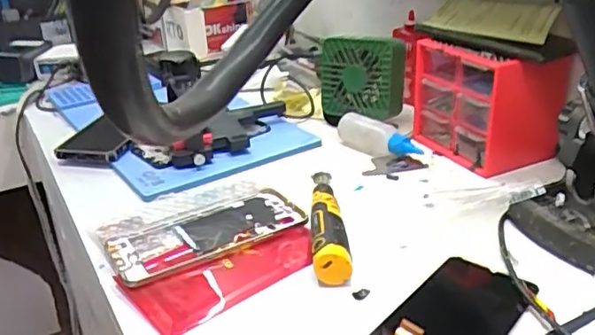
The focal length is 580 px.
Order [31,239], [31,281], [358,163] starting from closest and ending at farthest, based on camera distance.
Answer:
[358,163]
[31,239]
[31,281]

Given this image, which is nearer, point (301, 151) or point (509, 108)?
point (509, 108)

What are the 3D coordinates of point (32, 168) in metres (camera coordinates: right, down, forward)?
(-0.377, 0.002, 0.820)

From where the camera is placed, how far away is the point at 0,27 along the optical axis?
0.977m

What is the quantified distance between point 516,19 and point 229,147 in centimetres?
33.1

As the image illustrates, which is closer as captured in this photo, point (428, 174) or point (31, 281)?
point (428, 174)

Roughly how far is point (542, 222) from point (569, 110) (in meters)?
0.106

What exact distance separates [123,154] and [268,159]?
16.0 centimetres

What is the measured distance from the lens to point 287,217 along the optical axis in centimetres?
51.9

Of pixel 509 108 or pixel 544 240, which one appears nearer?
pixel 544 240

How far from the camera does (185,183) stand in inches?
23.68

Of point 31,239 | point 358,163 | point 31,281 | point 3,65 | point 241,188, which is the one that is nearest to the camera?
point 241,188

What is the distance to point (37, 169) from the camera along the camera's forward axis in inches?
31.96

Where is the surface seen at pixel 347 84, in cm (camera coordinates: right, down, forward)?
(6.1, -10.1, 70.3)

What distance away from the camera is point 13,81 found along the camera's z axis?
857 mm

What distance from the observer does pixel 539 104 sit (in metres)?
0.584

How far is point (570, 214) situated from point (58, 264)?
0.769 m

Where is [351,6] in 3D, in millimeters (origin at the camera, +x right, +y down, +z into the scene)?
(85, -252, 906)

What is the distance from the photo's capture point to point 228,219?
523mm

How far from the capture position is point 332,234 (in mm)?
456

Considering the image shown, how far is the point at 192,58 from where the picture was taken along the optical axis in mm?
578

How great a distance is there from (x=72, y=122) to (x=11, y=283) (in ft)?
2.383

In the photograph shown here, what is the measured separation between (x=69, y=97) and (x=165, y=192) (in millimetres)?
290
